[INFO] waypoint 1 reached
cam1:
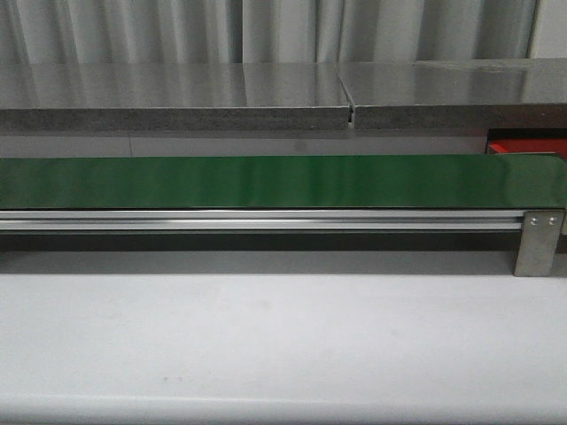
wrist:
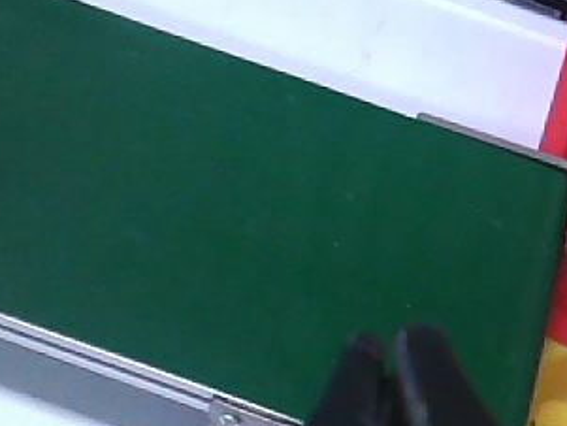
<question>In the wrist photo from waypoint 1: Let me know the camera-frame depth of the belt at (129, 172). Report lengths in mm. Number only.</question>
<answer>384</answer>
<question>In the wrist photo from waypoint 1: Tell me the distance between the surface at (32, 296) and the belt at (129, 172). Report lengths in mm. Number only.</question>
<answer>63</answer>
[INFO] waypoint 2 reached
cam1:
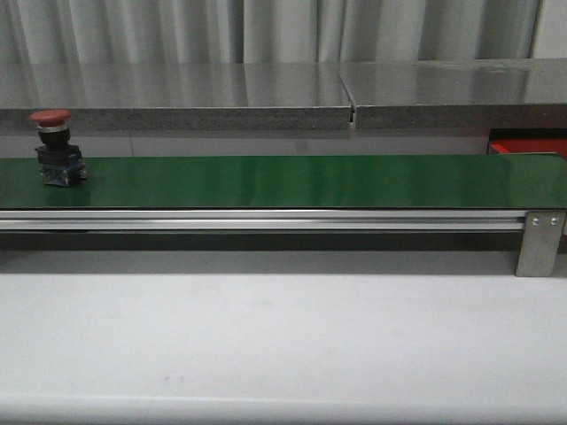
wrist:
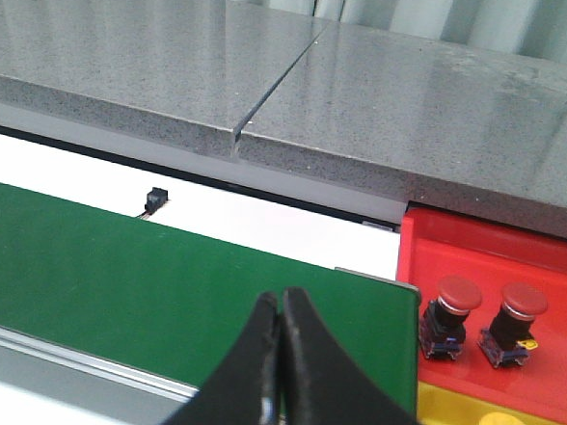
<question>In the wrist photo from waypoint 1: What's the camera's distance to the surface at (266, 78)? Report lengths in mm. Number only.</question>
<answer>417</answer>
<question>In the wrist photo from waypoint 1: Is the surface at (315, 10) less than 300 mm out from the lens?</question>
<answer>No</answer>
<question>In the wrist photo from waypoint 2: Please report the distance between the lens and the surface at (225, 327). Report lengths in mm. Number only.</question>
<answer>366</answer>
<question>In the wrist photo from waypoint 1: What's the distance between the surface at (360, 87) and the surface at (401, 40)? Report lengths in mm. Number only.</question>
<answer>46</answer>
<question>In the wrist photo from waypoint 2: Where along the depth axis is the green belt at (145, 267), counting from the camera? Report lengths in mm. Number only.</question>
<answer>407</answer>
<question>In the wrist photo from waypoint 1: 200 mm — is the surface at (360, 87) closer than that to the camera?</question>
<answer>No</answer>
